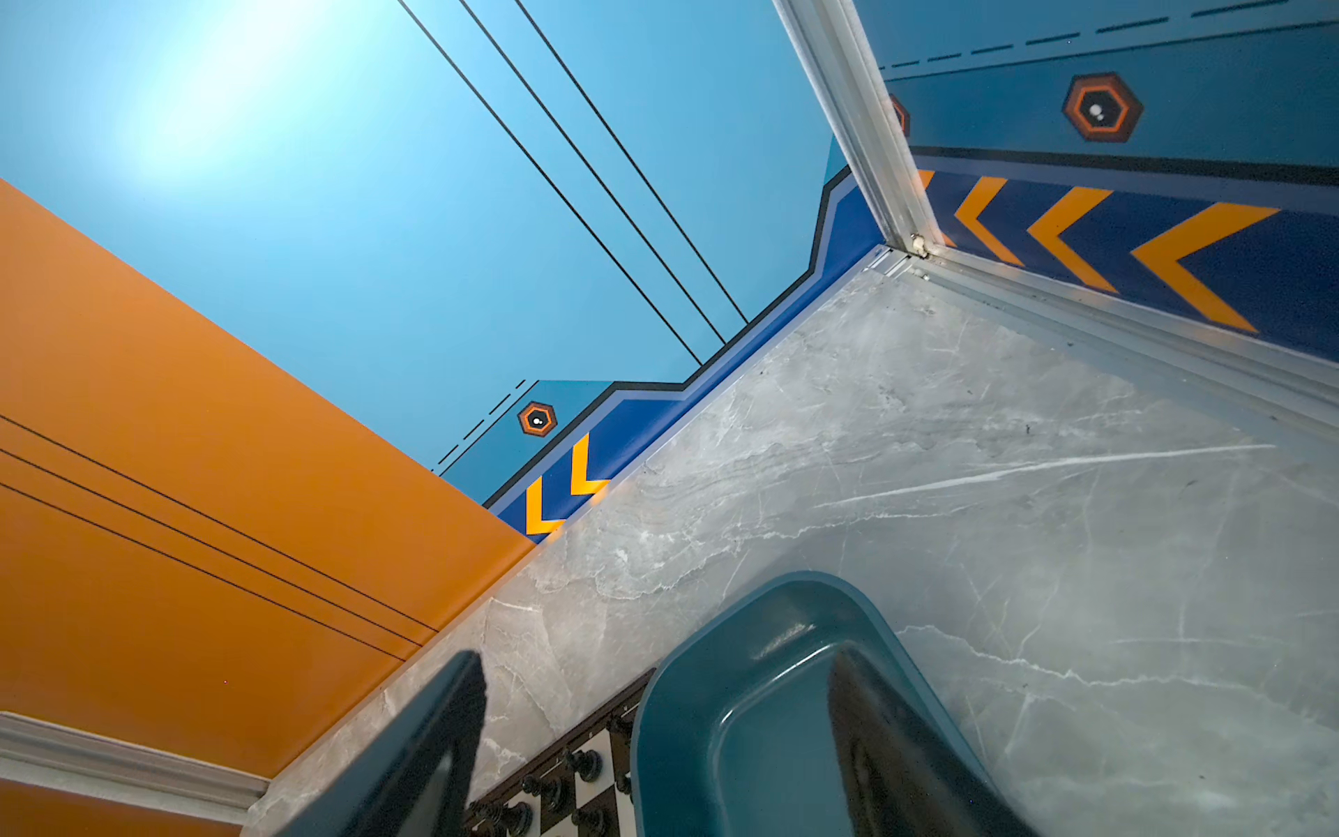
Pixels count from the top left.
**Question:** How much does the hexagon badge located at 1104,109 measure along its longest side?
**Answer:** approx. 4.7 cm

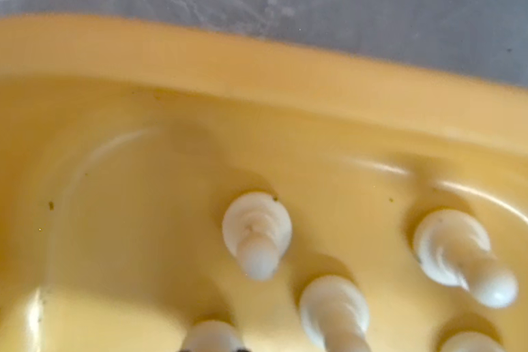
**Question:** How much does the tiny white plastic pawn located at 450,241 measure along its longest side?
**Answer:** approx. 2.2 cm

